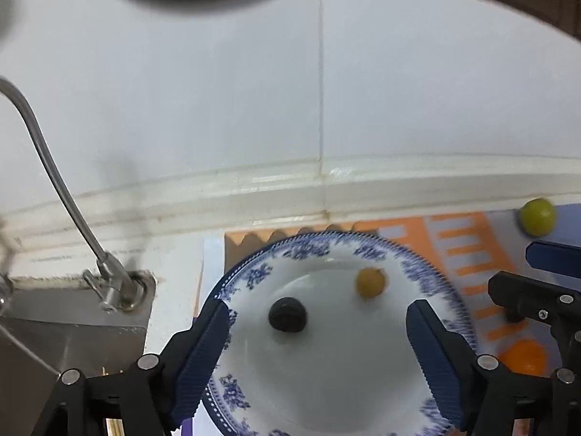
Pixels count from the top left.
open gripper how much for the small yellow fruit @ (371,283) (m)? approximately 0.026 m
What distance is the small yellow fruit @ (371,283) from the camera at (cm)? approximately 23.5 cm
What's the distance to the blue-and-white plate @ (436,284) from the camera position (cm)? approximately 24.3 cm
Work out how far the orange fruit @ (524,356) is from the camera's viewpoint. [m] approximately 0.167 m
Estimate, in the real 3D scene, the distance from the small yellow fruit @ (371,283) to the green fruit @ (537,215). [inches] approximately 8.9 in
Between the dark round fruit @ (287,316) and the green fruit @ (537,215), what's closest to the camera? the dark round fruit
